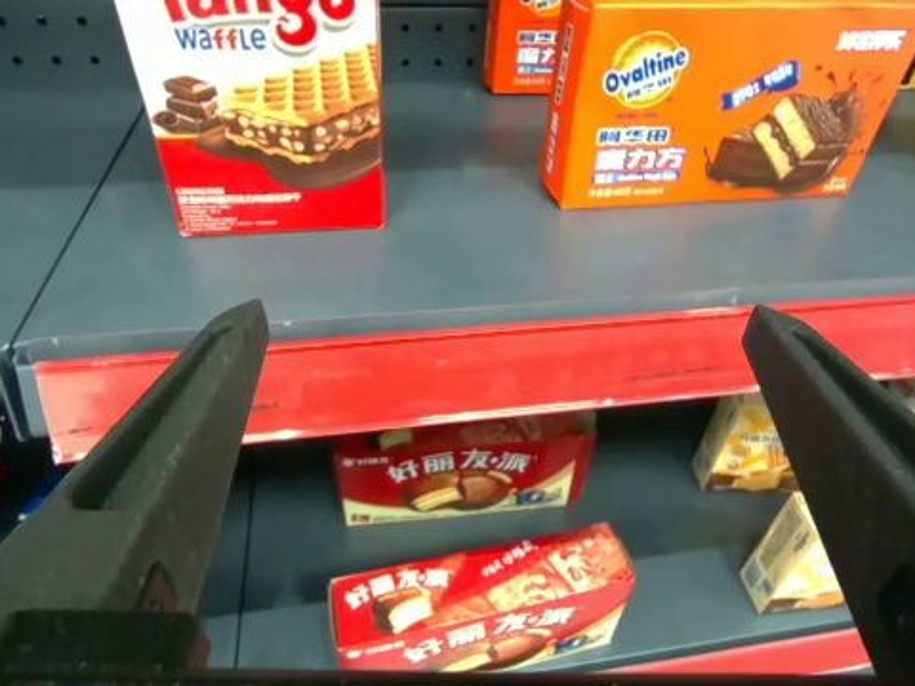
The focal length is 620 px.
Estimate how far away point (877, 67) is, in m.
0.300
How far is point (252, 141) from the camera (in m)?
0.270
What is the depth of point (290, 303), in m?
0.256
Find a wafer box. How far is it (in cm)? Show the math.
Pixel: (254, 67)
Opposite edges: (149, 118), (380, 114)
Size in pixels = √((380 - 149)² + (118 - 114)²) = 231 px
Real size ≈ 9.6 cm
Distance = focal length · real size / size in pixels = 620 · 9.6 / 231 = 25.8 cm
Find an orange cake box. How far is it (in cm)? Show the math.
Pixel: (721, 98)
Opposite edges: (551, 104), (889, 104)
Size in pixels = 889 - 551 = 338 px
Real size ≈ 17.3 cm
Distance = focal length · real size / size in pixels = 620 · 17.3 / 338 = 31.7 cm
